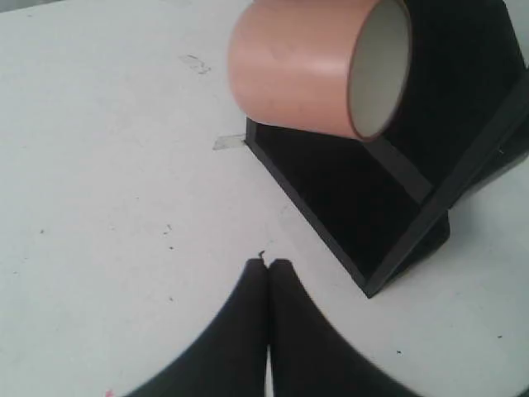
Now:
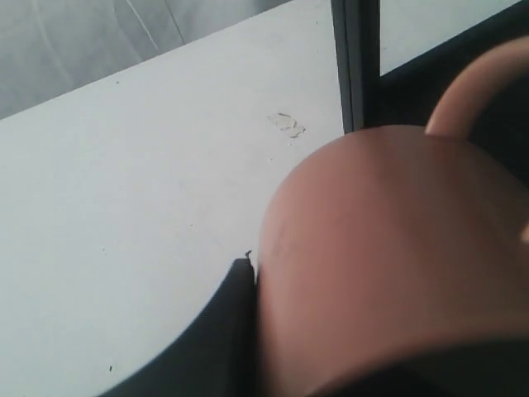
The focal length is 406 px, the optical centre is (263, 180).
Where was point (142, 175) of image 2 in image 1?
[53, 86]
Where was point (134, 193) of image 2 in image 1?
[46, 100]
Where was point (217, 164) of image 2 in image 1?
[128, 80]
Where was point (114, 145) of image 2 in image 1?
[19, 60]
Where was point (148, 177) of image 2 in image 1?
[59, 88]
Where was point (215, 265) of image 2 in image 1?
[133, 153]
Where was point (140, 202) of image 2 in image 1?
[53, 107]
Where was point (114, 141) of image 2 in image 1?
[19, 56]
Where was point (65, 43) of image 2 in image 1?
out of view
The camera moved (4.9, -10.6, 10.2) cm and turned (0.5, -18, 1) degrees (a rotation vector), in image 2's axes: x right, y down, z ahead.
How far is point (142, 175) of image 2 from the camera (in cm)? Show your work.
Match in image 1: (53, 86)
Lens distortion: small
Corrected for the turn = (53, 86) rotated by (-0.5, 18, -1) degrees = (195, 101)
Disparity in y = 101 − 175 = -74 px
Pixels from centre = 101 − 180 = -79 px
Depth = (focal length × move down − pixels from centre × move ahead) / disparity = (406 × (-10.6) − (-79) × 10.2) / (-74) = (-4303.6 − (-805.8)) / (-74) = -3497.8 / (-74) = 47.3 cm
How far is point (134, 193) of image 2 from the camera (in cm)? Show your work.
Match in image 1: (46, 100)
Lens distortion: small
Corrected for the turn = (46, 100) rotated by (-0.5, 18, -1) degrees = (190, 114)
Disparity in y = 114 − 193 = -79 px
Pixels from centre = 114 − 180 = -66 px
Depth = (focal length × move down − pixels from centre × move ahead) / disparity = (406 × (-10.6) − (-66) × 10.2) / (-79) = (-4303.6 − (-673.2)) / (-79) = -3630.4 / (-79) = 46.0 cm
